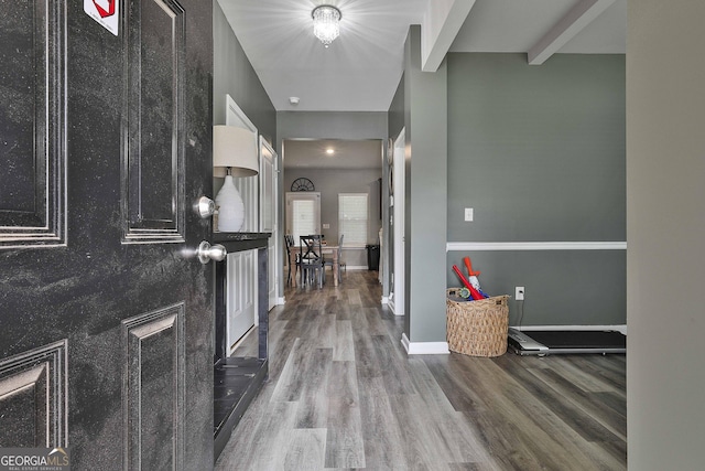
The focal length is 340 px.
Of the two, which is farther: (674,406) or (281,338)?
(281,338)

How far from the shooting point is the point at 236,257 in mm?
2854

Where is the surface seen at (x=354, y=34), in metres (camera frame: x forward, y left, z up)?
(2.82, -0.01, 1.65)

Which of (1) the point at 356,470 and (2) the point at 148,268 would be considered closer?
(2) the point at 148,268

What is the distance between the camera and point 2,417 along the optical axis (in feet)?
1.42

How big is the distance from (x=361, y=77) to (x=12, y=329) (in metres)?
3.70

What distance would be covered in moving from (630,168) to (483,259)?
7.72 feet

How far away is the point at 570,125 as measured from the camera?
3057 millimetres

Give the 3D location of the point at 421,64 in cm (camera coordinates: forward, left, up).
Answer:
(266, -53, 132)

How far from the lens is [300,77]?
3625mm

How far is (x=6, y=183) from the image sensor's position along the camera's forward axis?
0.44 meters

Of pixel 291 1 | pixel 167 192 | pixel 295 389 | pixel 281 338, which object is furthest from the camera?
pixel 281 338

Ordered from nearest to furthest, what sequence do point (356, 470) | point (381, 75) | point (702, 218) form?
point (702, 218) < point (356, 470) < point (381, 75)

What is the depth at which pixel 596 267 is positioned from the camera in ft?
10.1

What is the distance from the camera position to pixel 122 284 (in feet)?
2.07

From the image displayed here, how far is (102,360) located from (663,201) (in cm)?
106

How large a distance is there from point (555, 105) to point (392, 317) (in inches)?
101

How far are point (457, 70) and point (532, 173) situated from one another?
3.69 feet

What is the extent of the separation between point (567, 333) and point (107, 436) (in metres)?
3.30

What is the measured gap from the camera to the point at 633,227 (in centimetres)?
75

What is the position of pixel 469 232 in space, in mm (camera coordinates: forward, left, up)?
(3023, -1031, 29)

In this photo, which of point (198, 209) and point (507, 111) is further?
point (507, 111)

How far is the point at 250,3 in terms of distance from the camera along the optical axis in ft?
8.13
